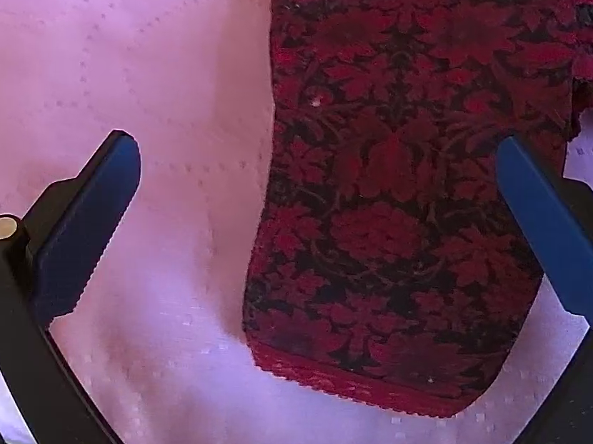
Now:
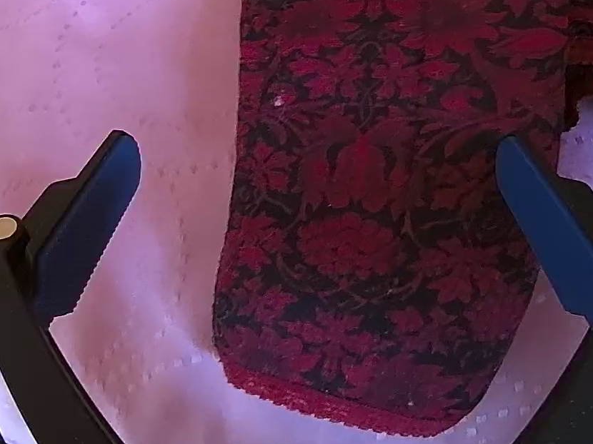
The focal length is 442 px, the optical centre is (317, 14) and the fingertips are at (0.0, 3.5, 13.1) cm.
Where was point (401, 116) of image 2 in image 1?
[428, 117]
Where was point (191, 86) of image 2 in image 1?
[219, 89]
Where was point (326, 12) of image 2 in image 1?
[361, 24]
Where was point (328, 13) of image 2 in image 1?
[362, 24]
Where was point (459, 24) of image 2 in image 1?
[481, 38]
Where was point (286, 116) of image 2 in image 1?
[323, 116]
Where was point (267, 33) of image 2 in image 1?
[304, 41]
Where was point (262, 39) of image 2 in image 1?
[299, 46]
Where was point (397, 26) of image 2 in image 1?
[425, 38]
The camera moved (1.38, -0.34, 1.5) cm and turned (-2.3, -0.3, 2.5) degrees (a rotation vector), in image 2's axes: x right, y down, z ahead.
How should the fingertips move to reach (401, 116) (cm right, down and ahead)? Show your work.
Match in image 1: (428, 117)
Lens distortion: small
With the camera's turn undone = (428, 117) rotated by (2.3, 0.3, -2.5) degrees = (434, 94)
Disparity in x = 434 − 401 = 33 px
Pixels from centre = 434 − 317 = 117 px
Depth = (focal length × move right − pixels from centre × move ahead) ÷ disparity = (442 × 1.38 − 117 × 1.5) ÷ 33 = (609.96 − 175.5) ÷ 33 = 434.46 ÷ 33 = 13.2 cm
Right of the camera ≈ 2.6 cm
Down from the camera ≈ 3.2 cm
Offset = (right, down, depth) − fingertips = (2.6, 3.2, 13.2) − (0.0, 3.5, 13.1) = (2.6, -0.3, 0.1) cm
If I closed now, would that point be between the fingertips? maybe
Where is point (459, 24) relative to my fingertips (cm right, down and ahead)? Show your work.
Match in image 1: (481, 38)
Lens distortion: too large to triangulate
Estimated depth ≈ 14.4 cm
Right of the camera ≈ 4.8 cm
Down from the camera ≈ 0.4 cm
Offset = (right, down, depth) − fingertips = (4.8, 0.4, 14.4) − (0.0, 3.5, 13.1) = (4.8, -3.1, 1.3) cm
If I closed now, would that point be between the fingertips? no
